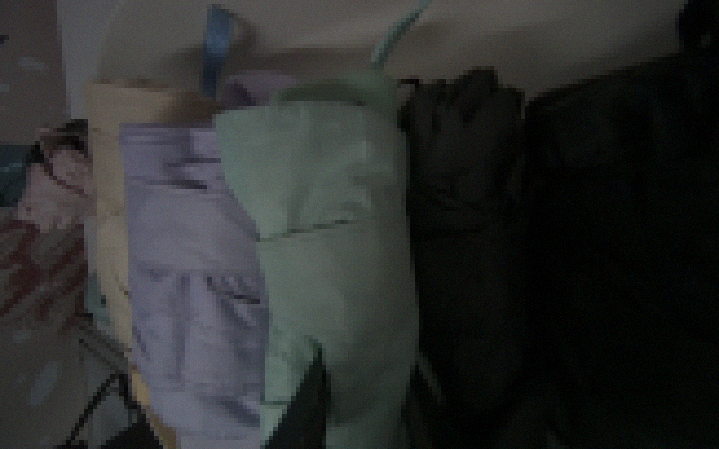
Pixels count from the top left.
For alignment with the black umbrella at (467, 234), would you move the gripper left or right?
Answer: Aligning the TCP with the black umbrella at (467, 234) requires a shift to the right.
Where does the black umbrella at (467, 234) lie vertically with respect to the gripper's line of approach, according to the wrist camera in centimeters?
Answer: The gripper's vertical error to the black umbrella at (467, 234), expressed in its own frame, is 4.8 cm up.
